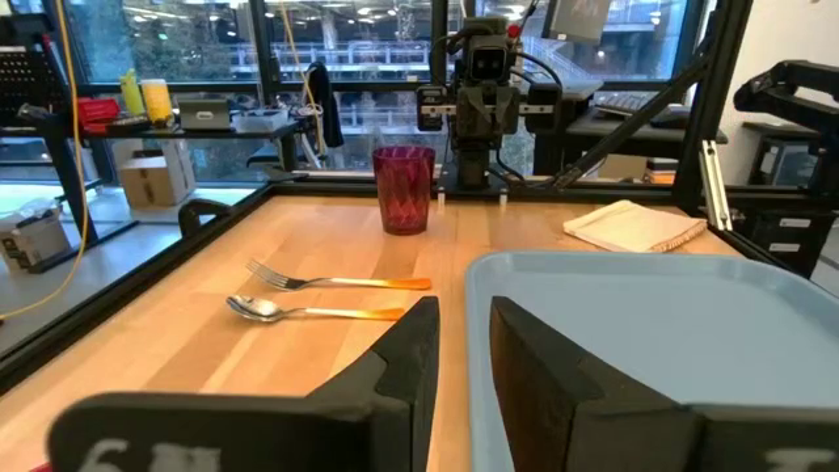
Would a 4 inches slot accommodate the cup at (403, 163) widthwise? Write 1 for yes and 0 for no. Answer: 1
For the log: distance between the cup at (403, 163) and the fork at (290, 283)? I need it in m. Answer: 0.216 meters
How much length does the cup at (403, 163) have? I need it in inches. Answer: 4.9 inches
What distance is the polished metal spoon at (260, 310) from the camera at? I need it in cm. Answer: 41.8 centimeters
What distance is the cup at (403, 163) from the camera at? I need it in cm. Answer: 57.1 centimeters
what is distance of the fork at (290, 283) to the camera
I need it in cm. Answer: 48.1 centimeters
